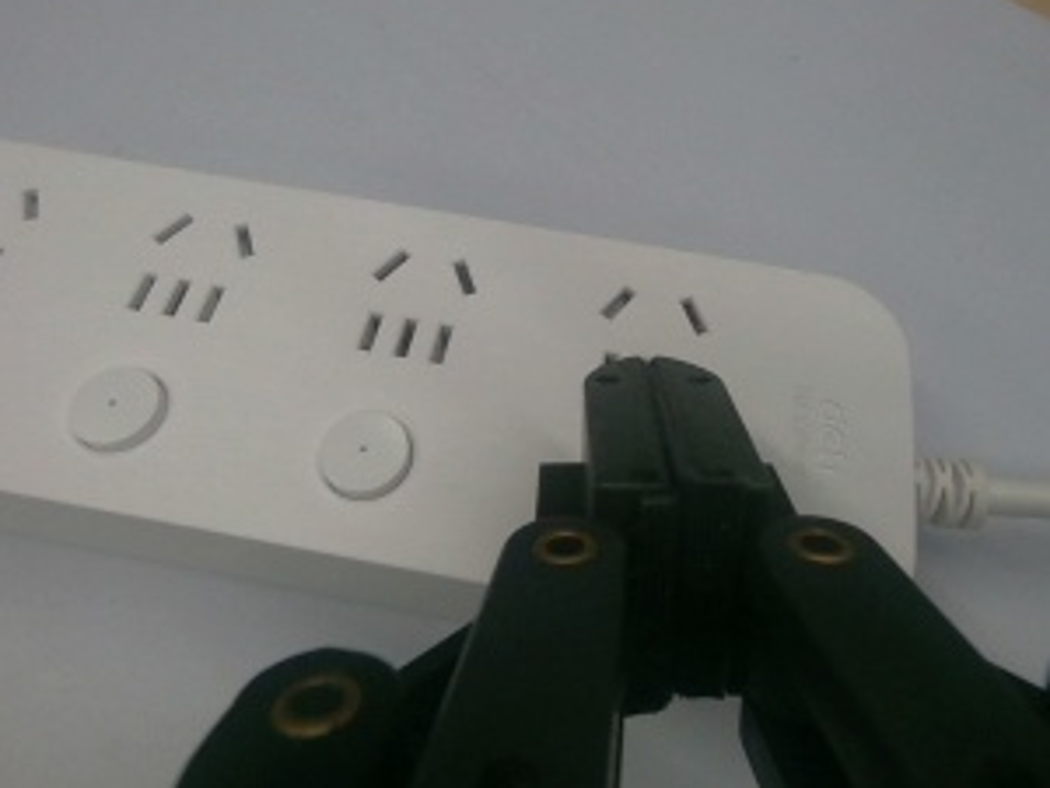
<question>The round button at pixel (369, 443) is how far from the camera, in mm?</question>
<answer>Estimated at 122 millimetres.</answer>
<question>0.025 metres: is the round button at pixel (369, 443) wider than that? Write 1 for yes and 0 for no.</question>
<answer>0</answer>
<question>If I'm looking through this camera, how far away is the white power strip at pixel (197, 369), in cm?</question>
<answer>It's roughly 12.8 centimetres from the lens.</answer>
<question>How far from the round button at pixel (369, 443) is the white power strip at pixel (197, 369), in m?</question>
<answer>Approximately 0.033 metres.</answer>
